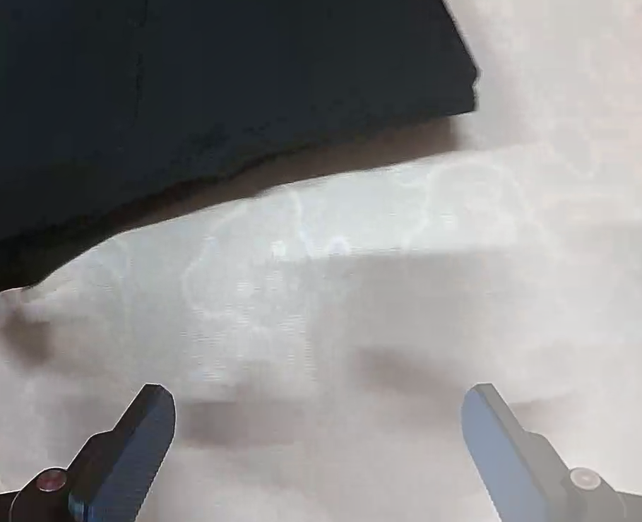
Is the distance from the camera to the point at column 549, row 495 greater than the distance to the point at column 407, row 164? No
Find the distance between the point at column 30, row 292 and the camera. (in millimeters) It's about 213 mm away.
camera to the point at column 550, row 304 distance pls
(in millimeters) Roughly 176 mm from the viewpoint.
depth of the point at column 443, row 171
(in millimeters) 188 mm or so.
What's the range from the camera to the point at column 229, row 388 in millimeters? The point at column 229, row 388 sits about 192 mm away.
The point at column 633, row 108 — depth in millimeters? Close to 175 mm.
